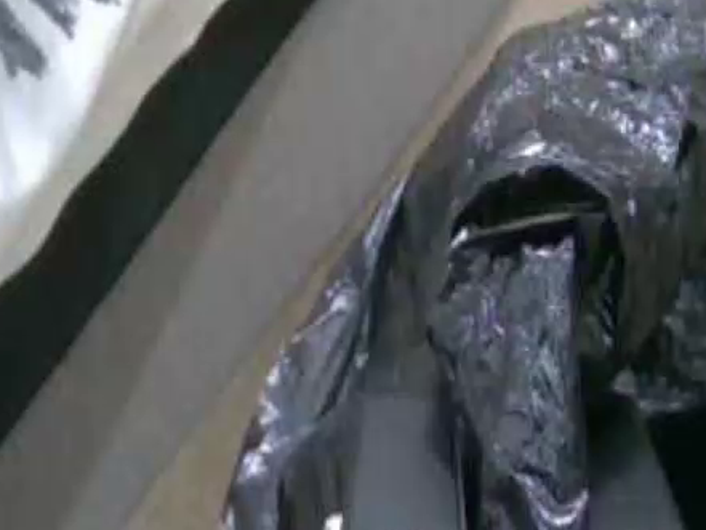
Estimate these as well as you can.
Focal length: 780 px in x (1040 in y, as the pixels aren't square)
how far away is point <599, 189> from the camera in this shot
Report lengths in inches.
Around 4.1 inches.
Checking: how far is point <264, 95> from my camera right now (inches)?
Around 25.8 inches.
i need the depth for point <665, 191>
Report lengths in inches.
Around 4.2 inches.
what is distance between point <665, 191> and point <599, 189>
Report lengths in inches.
Around 0.4 inches.
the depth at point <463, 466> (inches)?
Around 4.1 inches.
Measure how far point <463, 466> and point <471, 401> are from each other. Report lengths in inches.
Around 0.3 inches.
